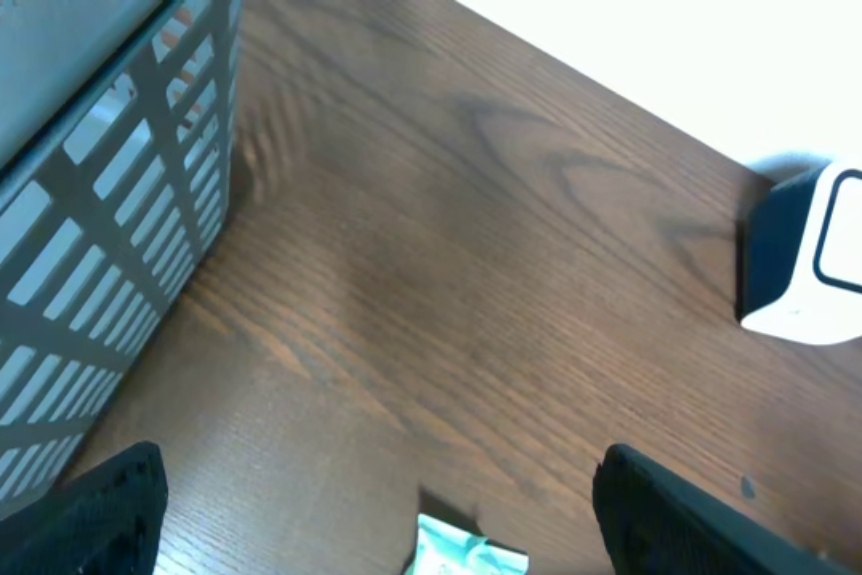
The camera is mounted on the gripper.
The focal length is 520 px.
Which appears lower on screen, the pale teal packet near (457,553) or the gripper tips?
In the shot, the pale teal packet near (457,553) appears lower than the gripper tips.

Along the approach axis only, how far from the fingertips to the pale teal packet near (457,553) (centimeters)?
Looks like 14.0cm.

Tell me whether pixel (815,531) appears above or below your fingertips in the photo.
Pixel (815,531) appears below the fingertips in the photo.

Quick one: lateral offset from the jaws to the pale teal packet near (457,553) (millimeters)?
Best guess: 49mm right.

